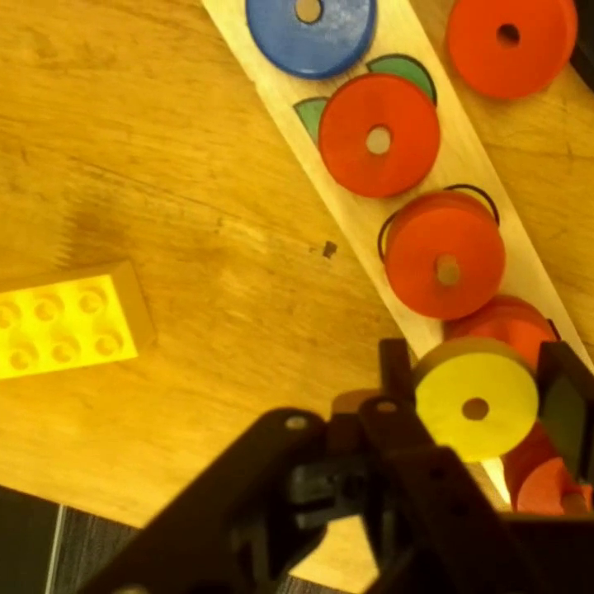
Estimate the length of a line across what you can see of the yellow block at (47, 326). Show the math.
Real size ≈ 3.3 cm
Edges: (39, 278), (56, 370)
Size in the image = sqrt((56 - 39)^2 + (370 - 278)^2) = 94 px
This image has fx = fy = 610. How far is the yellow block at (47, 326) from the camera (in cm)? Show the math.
Distance from the camera = focal length * real size / size in the image = 610 * 3.3 / 94 = 21.4 cm
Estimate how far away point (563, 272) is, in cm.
21.7
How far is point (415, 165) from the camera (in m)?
0.185
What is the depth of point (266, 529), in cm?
10.0
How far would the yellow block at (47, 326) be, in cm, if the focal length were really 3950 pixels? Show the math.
Distance from the camera = focal length * real size / size in the image = 3950 * 3.3 / 94 = 138.7 cm
